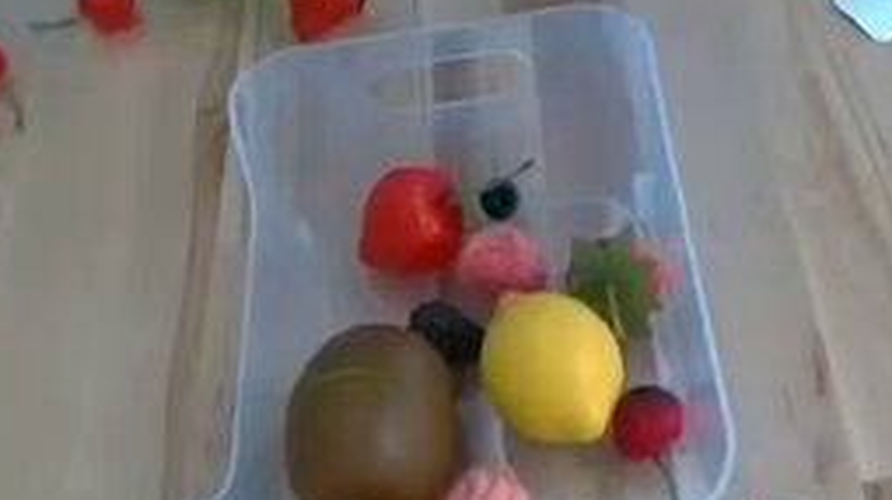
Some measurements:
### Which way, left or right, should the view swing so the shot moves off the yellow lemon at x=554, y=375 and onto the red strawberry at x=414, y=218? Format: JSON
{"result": "left"}

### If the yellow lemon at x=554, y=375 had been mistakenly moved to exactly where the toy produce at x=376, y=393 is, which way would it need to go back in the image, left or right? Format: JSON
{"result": "right"}

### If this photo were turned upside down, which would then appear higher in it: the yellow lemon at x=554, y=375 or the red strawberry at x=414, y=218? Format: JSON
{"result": "the yellow lemon"}

